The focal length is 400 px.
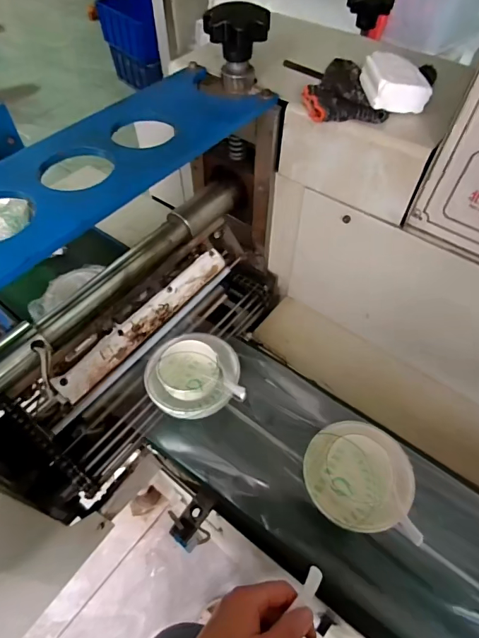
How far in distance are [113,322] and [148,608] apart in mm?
1009

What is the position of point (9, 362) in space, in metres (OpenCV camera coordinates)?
(-0.243, 0.046, 0.423)

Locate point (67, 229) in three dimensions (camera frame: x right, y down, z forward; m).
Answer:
(-0.145, -0.075, 0.337)

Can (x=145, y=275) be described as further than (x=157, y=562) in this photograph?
No

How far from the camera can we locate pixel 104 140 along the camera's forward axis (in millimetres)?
414

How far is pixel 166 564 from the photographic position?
1155mm

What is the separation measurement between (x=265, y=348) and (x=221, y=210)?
21.3cm

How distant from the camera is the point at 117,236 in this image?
776mm

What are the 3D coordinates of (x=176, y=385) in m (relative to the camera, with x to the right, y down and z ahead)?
(-0.076, 0.081, 0.483)

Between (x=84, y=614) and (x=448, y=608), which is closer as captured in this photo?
(x=448, y=608)

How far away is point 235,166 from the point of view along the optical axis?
1.892 ft

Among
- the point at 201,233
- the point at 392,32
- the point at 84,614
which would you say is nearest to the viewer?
the point at 201,233

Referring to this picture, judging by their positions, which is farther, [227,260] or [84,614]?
[84,614]

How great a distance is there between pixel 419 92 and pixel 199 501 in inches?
21.51

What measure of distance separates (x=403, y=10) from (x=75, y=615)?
2.829 m

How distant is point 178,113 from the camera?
44.6 cm

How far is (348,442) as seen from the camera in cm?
43.5

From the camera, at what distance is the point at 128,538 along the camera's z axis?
1.181 meters

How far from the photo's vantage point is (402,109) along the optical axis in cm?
44.2

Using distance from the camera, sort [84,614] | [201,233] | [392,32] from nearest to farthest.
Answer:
[201,233] < [84,614] < [392,32]

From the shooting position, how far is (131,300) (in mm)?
508

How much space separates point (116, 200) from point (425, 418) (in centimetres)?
49.9

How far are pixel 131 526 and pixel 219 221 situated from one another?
101.5 cm
